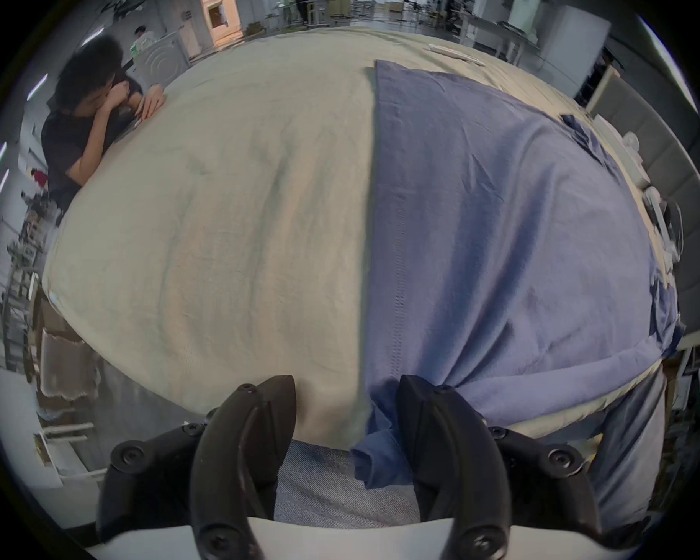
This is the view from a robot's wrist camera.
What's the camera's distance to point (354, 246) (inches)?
5.2 in
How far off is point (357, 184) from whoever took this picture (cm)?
14.8 cm
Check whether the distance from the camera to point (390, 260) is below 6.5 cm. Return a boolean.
False
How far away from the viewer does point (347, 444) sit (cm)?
9.7 cm
